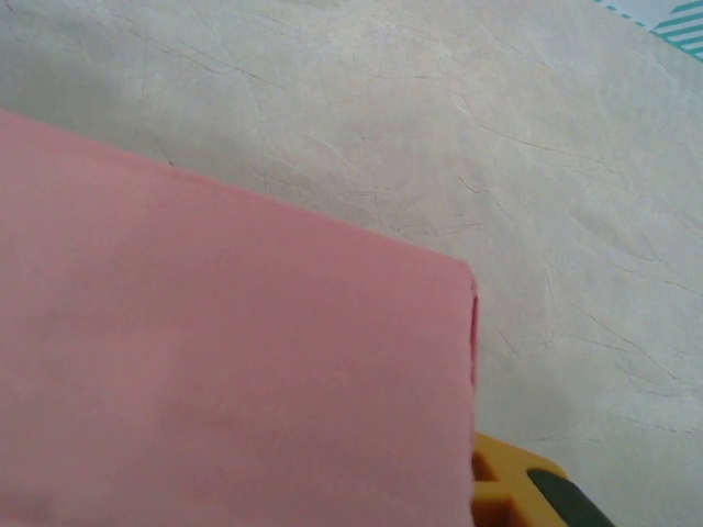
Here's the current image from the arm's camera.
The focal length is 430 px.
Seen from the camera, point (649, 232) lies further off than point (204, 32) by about 3 centimetres.
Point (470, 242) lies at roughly 18 centimetres from the camera.
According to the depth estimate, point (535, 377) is 17 centimetres from the camera.
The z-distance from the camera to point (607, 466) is 16 centimetres.
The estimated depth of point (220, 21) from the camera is 19 centimetres.
